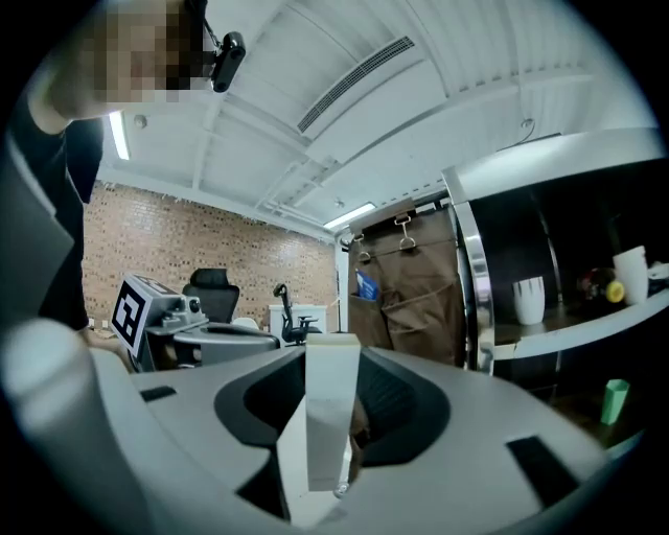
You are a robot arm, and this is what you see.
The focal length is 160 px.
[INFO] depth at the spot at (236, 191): 2.54 meters
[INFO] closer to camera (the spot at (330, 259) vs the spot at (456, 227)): the spot at (456, 227)
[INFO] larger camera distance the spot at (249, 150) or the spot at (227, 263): the spot at (227, 263)
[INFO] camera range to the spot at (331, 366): 0.09 meters
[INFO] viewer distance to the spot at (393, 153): 1.95 meters
